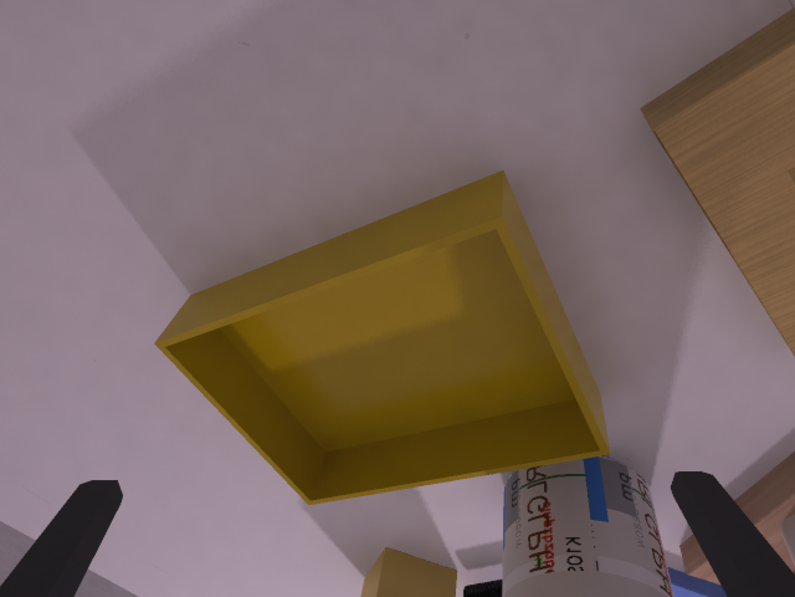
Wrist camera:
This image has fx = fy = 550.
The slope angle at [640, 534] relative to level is 90°.
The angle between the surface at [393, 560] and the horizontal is 90°.
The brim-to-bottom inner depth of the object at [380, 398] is 0.03 m.
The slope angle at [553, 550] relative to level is 90°.
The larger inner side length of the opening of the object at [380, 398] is 0.13 m.
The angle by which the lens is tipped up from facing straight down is 39°.
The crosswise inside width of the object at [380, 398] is 0.10 m.
